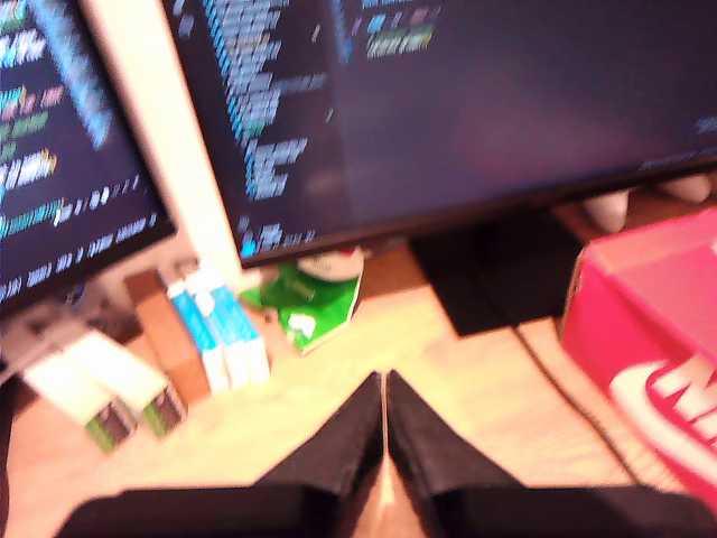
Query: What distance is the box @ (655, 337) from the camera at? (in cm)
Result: 35.8
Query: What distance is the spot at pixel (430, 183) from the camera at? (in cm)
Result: 42.1
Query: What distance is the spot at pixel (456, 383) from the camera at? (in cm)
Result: 45.3
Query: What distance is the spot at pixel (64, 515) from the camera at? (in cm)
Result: 38.8
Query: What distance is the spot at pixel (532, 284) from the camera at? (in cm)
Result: 53.5
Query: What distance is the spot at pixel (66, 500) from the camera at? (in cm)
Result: 39.7
